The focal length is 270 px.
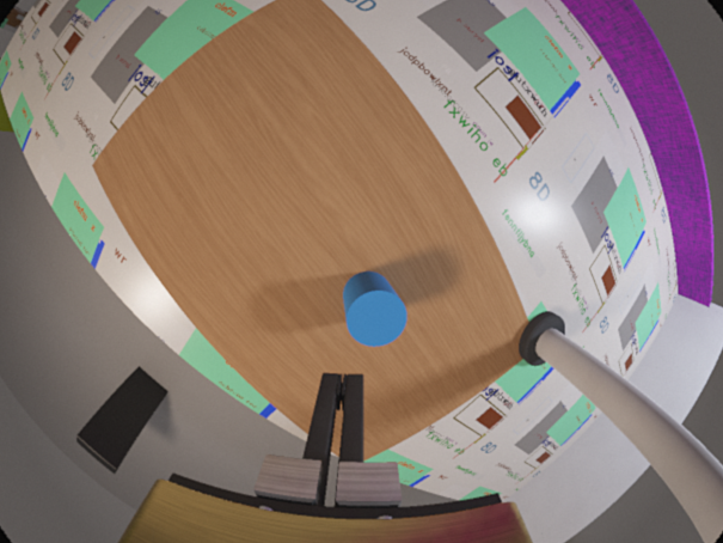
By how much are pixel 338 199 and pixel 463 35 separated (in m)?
0.280

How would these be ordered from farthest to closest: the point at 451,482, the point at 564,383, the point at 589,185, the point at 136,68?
1. the point at 451,482
2. the point at 564,383
3. the point at 589,185
4. the point at 136,68

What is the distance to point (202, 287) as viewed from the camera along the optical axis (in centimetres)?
29.2

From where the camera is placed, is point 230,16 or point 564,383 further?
point 564,383

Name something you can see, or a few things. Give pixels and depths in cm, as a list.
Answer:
- cylinder (373, 310): 24.5 cm

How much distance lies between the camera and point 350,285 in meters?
0.287

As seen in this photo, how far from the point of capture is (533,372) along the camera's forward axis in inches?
15.19

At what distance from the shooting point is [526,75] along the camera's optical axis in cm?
26.5

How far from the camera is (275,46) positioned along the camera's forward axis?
0.231 meters

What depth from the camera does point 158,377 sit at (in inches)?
50.70

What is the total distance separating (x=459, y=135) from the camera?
0.923 ft

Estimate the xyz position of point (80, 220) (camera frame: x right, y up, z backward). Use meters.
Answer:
(-0.408, 0.076, -0.244)

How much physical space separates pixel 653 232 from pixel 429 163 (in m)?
0.582

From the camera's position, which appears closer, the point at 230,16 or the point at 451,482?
the point at 230,16

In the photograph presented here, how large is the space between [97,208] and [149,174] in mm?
111

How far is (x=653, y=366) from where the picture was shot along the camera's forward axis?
41.7 centimetres

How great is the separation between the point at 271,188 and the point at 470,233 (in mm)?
234

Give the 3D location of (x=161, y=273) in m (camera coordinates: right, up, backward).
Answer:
(-0.250, -0.001, -0.281)
